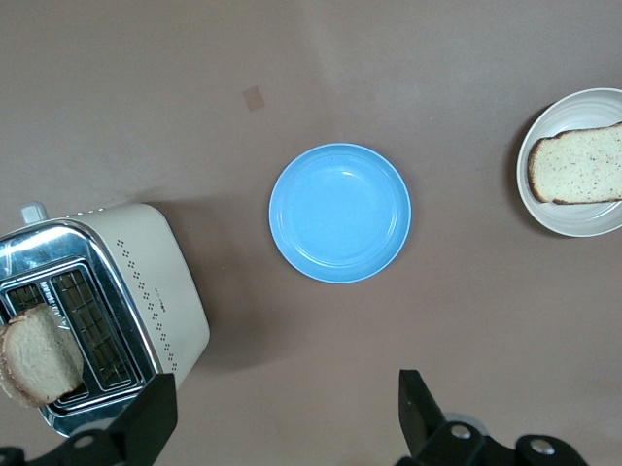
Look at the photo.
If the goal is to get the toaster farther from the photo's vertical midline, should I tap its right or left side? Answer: Right.
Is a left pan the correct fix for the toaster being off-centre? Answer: Yes.
